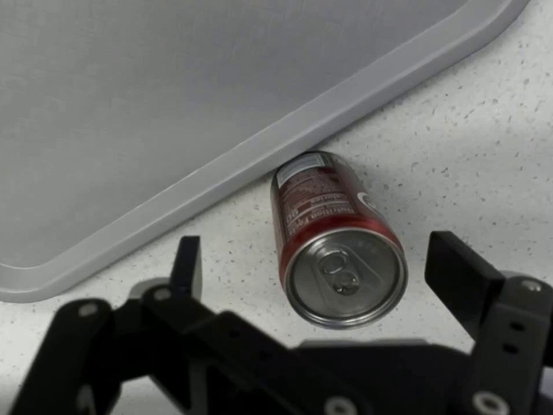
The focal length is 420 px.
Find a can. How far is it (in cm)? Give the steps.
Pixel: (343, 268)
Endpoints: (279, 273), (379, 212)
Size in pixels = sqrt((379 - 279)^2 + (273 - 212)^2) = 117 px
Physical size ≈ 5.2 cm
Depth = focal length * physical size / size in pixels = 420 * 5.2 / 117 = 18.7 cm
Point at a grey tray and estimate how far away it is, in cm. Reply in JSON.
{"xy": [71, 117], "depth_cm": 25.8}
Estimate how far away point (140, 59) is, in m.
0.243
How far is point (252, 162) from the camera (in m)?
0.255
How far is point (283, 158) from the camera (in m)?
0.250
